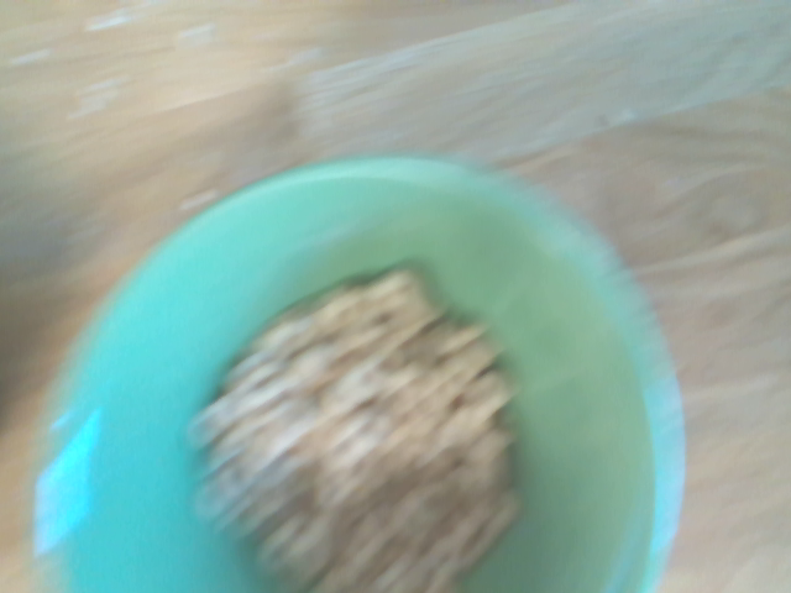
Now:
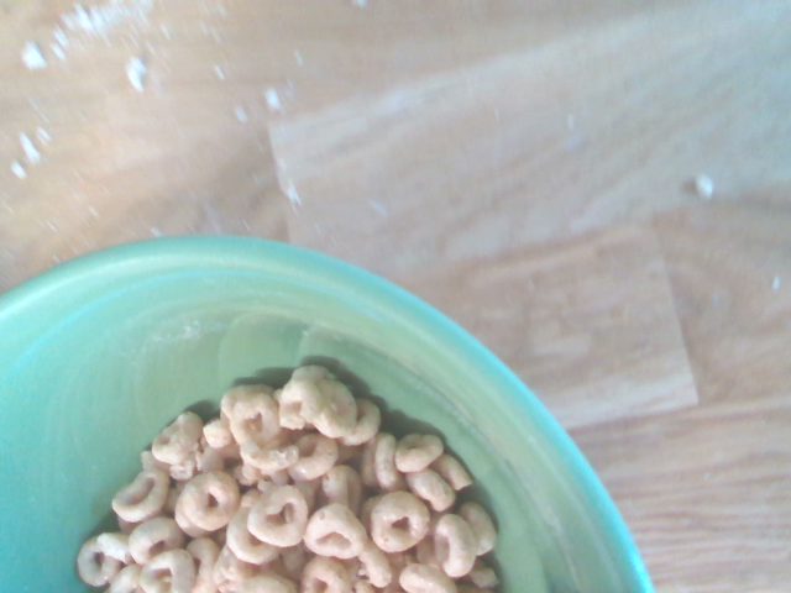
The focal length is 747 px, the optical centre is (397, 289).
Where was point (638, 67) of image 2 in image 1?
[570, 37]
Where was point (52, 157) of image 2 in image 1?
[119, 98]
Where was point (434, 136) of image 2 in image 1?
[426, 84]
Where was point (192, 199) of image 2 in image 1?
[237, 130]
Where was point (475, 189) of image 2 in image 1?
[457, 122]
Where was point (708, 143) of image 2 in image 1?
[619, 90]
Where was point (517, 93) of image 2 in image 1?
[486, 54]
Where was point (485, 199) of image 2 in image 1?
[464, 129]
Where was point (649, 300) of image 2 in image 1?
[582, 198]
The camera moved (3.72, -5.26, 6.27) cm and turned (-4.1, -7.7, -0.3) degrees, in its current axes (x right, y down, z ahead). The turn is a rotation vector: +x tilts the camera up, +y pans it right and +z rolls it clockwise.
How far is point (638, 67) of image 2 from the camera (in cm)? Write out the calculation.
In image 1: (570, 37)
Lens distortion: small
Corrected for the turn = (570, 37) rotated by (4.1, 7.7, 0.3) degrees = (688, -35)
Parallax in y = -35 - 67 = -102 px
Pixels from centre = -35 - 289 = -324 px
Depth = (focal length * move down - pixels from centre * move ahead) / parallax = (747 * (-5.26) - (-324) * 6.27) / (-102) = (-3929.22 - (-2031.48)) / (-102) = -1897.74 / (-102) = 18.6 cm
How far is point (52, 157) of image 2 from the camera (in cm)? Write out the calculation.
In image 1: (119, 98)
Lens distortion: small
Corrected for the turn = (119, 98) rotated by (4.1, 7.7, 0.3) degrees = (225, 48)
Parallax in x = 225 - 52 = 173 px
Pixels from centre = 225 - 397 = -172 px
Depth = (focal length * move right - pixels from centre * move ahead) / parallax = (747 * 3.72 - (-172) * 6.27) / 173 = (2778.84 - (-1078.44)) / 173 = 3857.28 / 173 = 22.3 cm
